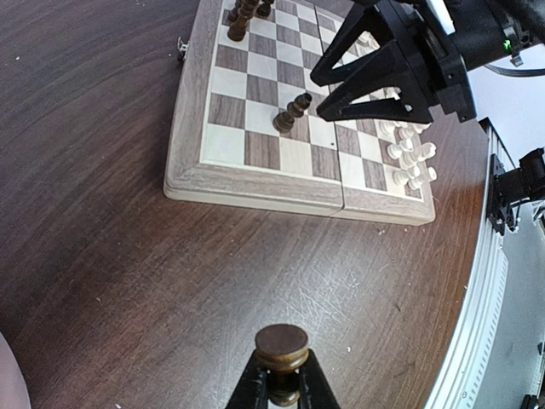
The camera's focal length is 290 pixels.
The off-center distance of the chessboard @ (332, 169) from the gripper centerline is 43mm to the right.
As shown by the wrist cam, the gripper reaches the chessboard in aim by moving up.
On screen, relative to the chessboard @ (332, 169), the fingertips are lower.
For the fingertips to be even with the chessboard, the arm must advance 175mm.
